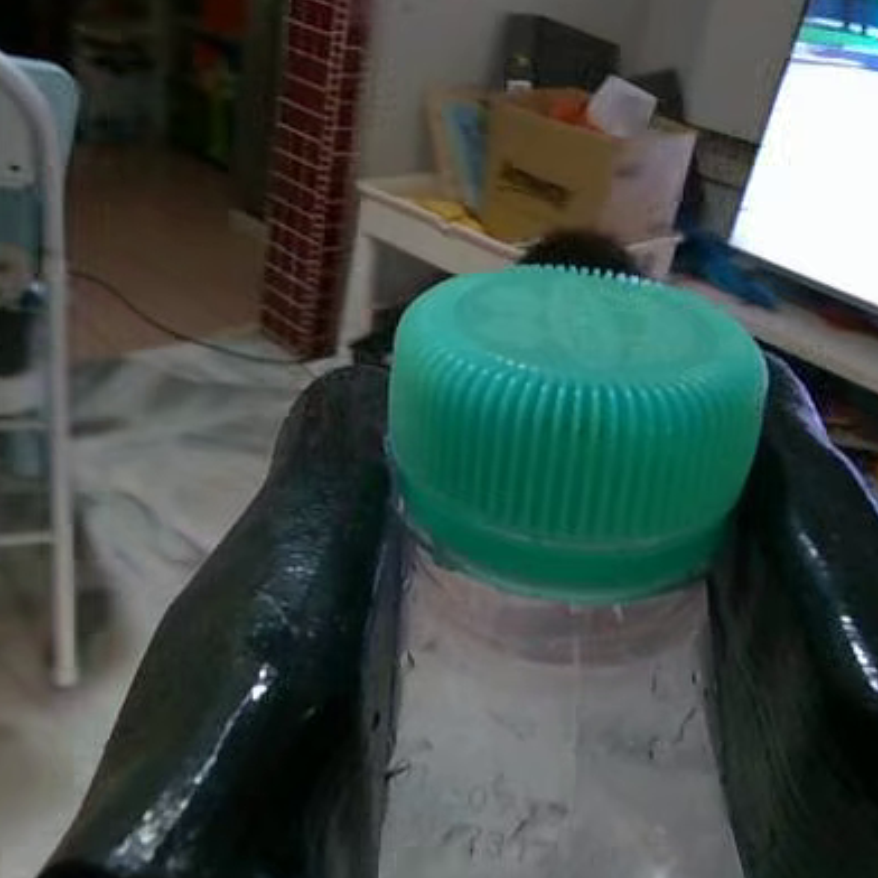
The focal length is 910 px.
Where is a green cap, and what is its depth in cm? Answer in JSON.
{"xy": [574, 413], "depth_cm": 6.3}
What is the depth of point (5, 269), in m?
0.94
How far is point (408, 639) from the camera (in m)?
0.08
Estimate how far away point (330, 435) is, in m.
0.08
